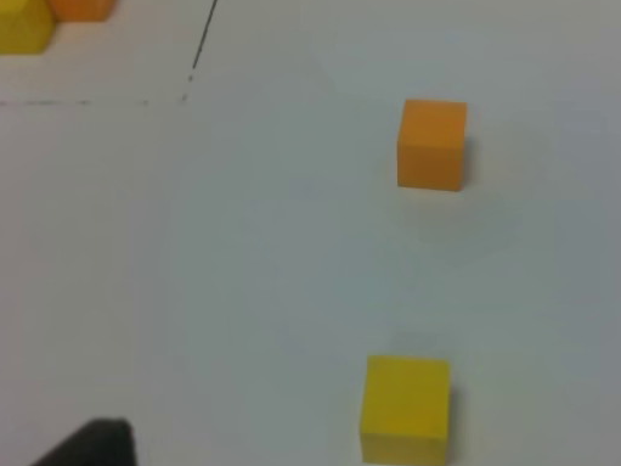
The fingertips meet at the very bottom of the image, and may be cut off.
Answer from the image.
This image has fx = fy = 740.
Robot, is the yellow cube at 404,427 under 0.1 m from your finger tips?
no

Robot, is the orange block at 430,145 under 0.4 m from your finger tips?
yes

